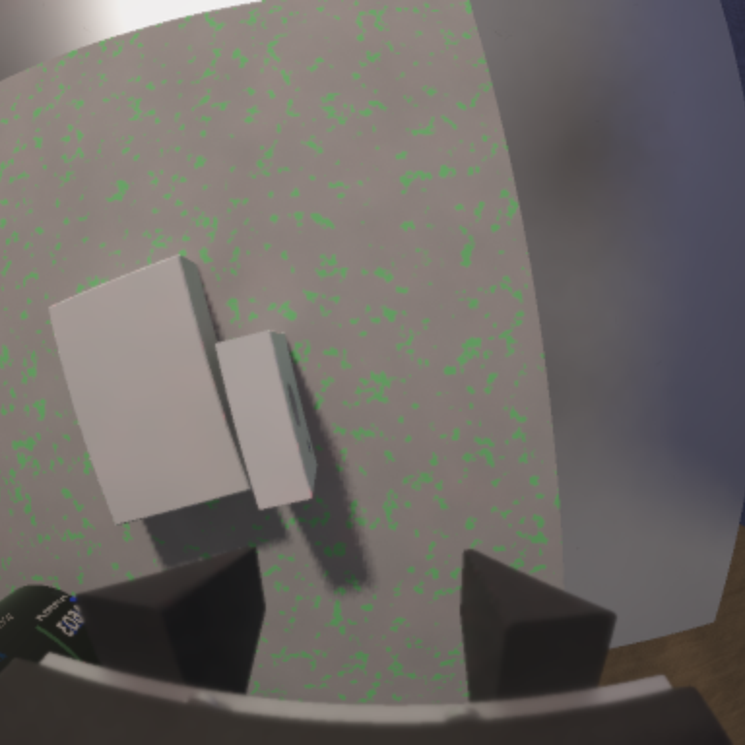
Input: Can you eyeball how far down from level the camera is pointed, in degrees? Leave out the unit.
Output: 85
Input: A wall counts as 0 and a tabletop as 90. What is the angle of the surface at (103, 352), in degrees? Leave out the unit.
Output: 90
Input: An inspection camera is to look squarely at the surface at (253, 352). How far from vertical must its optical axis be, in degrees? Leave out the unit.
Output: 0
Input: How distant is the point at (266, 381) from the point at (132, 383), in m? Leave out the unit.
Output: 0.06
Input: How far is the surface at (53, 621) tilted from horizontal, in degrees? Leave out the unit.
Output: 87
